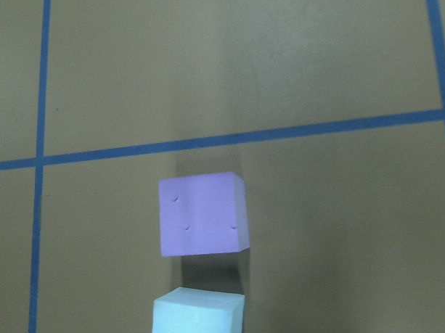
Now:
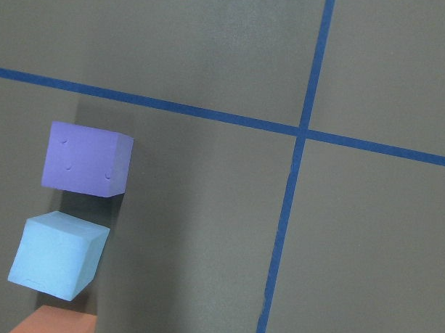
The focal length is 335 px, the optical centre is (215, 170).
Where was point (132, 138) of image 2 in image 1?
[242, 181]
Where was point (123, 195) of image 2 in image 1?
[248, 250]
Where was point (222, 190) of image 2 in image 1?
[369, 213]
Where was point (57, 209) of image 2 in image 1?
[180, 285]
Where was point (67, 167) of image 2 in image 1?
[186, 227]
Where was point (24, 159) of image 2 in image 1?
[134, 236]
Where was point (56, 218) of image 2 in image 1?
[183, 294]
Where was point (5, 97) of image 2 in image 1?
[104, 177]
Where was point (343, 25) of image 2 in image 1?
out of view
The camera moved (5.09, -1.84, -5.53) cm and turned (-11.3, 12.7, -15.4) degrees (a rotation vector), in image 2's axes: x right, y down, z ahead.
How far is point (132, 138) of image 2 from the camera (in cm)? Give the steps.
Same point in image 1: (242, 181)
Lens distortion: small
Without the rotation = (242, 181) rotated by (11.3, -12.7, 15.4) degrees = (173, 112)
Disparity in x = 173 - 132 = 41 px
Pixels from centre = 173 - 215 = -42 px
Depth = (focal length · move right - pixels from centre · move ahead) / disparity = (335 · 5.09 - (-42) · (-5.53)) / 41 = (1705.15 - 232.26) / 41 = 1472.89 / 41 = 35.9 cm
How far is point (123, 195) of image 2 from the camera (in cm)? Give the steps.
Same point in image 1: (248, 250)
Lens distortion: small
Without the rotation = (248, 250) rotated by (11.3, -12.7, 15.4) degrees = (161, 179)
Disparity in x = 161 - 123 = 38 px
Pixels from centre = 161 - 215 = -54 px
Depth = (focal length · move right - pixels from centre · move ahead) / disparity = (335 · 5.09 - (-54) · (-5.53)) / 38 = (1705.15 - 298.62) / 38 = 1406.53 / 38 = 37.0 cm
